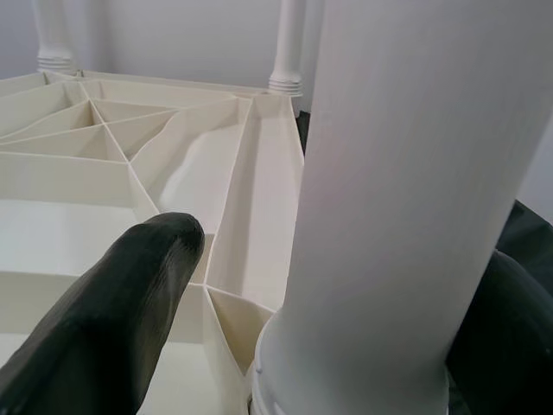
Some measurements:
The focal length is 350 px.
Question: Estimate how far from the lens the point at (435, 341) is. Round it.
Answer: 6 centimeters

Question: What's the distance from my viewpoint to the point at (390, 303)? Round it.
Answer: 6 centimeters

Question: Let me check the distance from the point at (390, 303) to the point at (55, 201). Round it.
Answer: 24 centimeters

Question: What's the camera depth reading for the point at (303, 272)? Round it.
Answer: 7 centimeters

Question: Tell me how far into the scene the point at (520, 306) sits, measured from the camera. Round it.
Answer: 6 centimeters

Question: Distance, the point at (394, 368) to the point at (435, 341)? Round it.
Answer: 1 centimeter

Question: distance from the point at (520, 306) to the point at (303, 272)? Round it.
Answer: 4 centimeters

